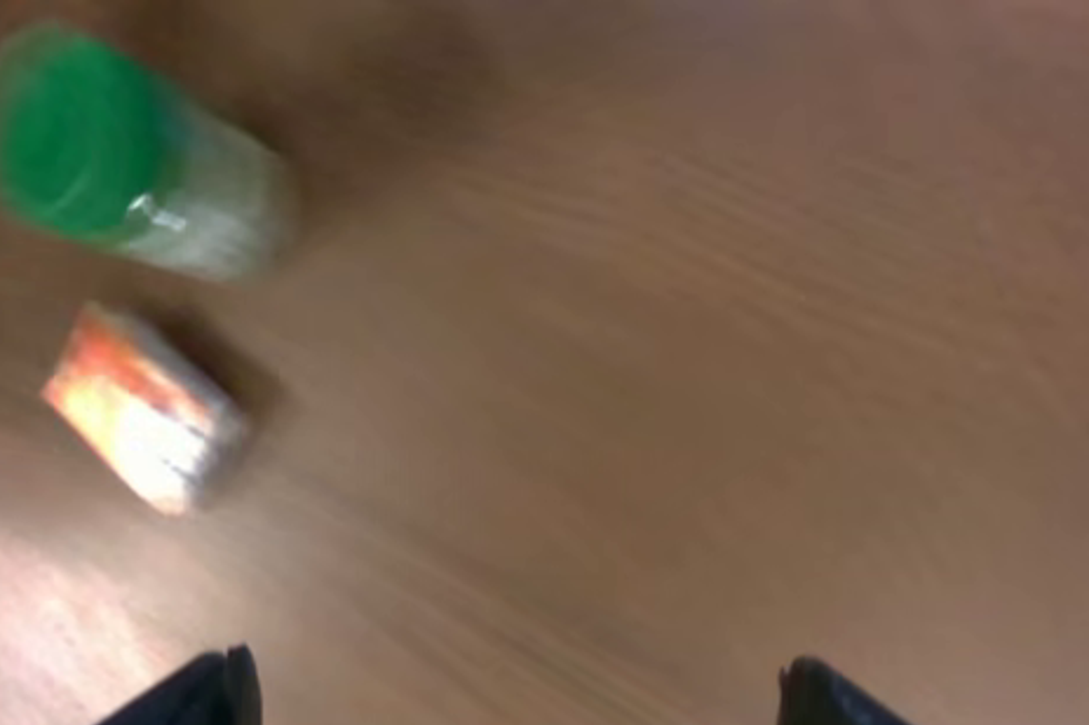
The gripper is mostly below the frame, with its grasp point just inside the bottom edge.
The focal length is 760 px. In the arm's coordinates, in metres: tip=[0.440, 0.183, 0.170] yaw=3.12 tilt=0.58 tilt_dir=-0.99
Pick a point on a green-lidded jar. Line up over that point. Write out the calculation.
Green-lidded jar: at (111, 163)
Spot straight below the gripper: (680, 542)
Offset right in the image ≈ -0.173 m
Offset up in the image ≈ 0.124 m
Image right, in the arm's axes = (cos(yaw), sin(yaw)) = (cos(3.12), sin(3.12)) = (-1.000, 0.022)
Image up, in the arm's axes = (-sin(yaw), cos(yaw)) = (-0.022, -1.000)
Move = offset right * image right + offset up * image up = -0.173 * (-1.000, 0.022) + 0.124 * (-0.022, -1.000) = (0.170, -0.128) m
Target = tip + move = (0.440, 0.183) + (0.170, -0.128) = (0.610, 0.055) m
Length of the move = sqrt(0.170^2 + (-0.128)^2) = 0.213 m
Already lined up (within 0.02 m)? 0.213 >= 0.02, so no
